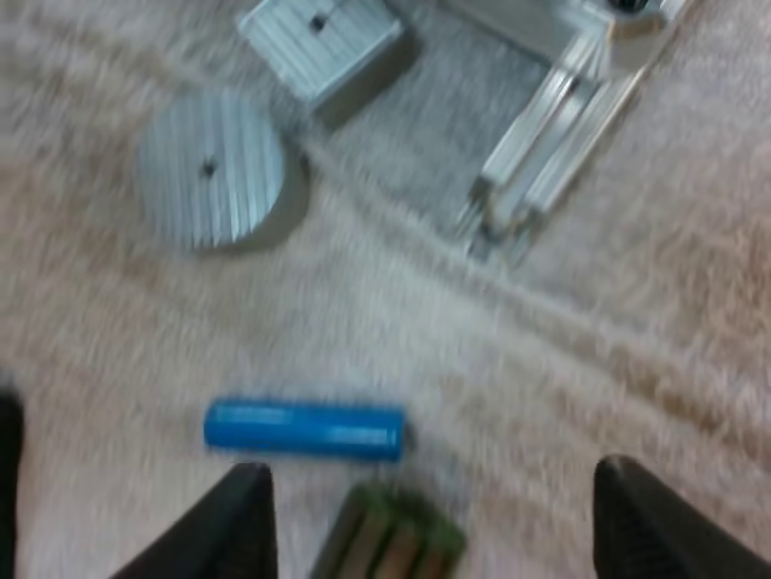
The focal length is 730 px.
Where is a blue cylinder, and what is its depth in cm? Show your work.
Position in the image: (363, 433)
Endpoints: (205, 422), (402, 435)
Apparent size = sqrt((402 - 205)**2 + (435 - 422)**2) = 197 px
True size ~ 6.5 cm
Depth = focal length * true size / apparent size = 730 * 6.5 / 197 = 24.1 cm
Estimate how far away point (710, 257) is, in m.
0.236
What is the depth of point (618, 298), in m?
0.239
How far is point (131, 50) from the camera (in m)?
0.265
